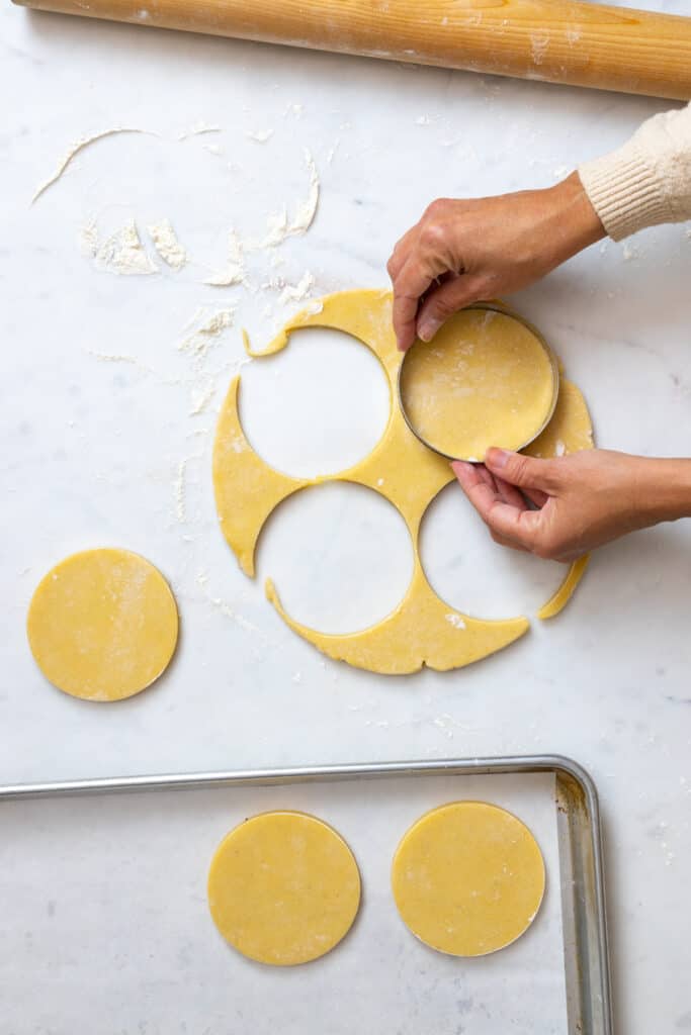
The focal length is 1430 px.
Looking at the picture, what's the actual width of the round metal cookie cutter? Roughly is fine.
4 in.
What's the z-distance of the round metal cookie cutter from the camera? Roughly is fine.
33 in.
